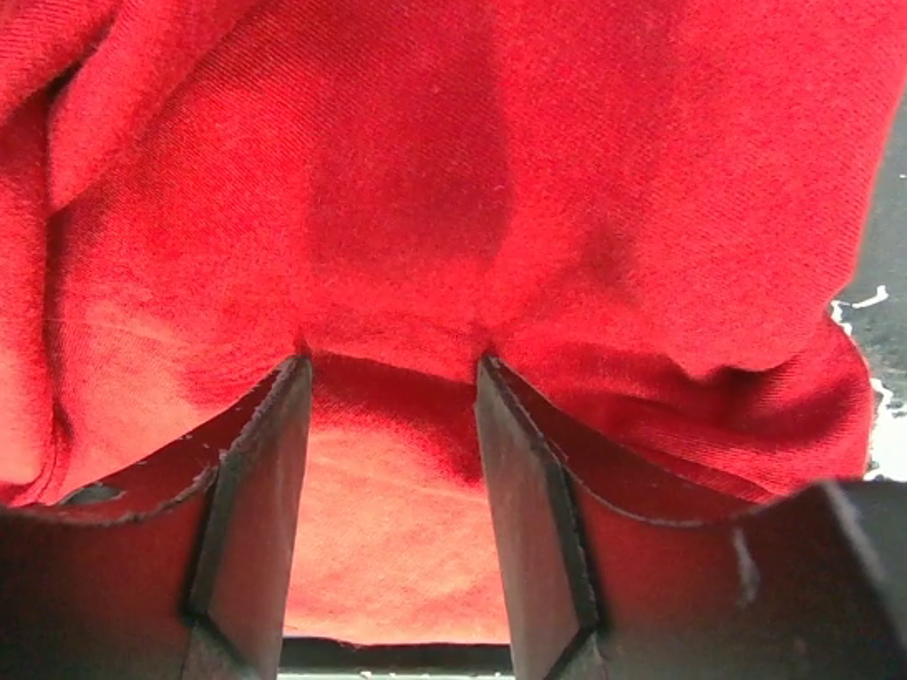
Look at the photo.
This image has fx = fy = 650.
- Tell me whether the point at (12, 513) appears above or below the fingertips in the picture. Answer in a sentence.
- The point at (12, 513) appears below the fingertips in the picture.
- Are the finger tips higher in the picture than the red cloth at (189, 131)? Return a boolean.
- False.
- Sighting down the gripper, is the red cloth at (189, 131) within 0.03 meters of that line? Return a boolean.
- false
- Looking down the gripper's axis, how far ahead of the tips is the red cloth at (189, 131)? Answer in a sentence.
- The approach-axis offset between the TCP and the red cloth at (189, 131) is 1.0 centimeters.
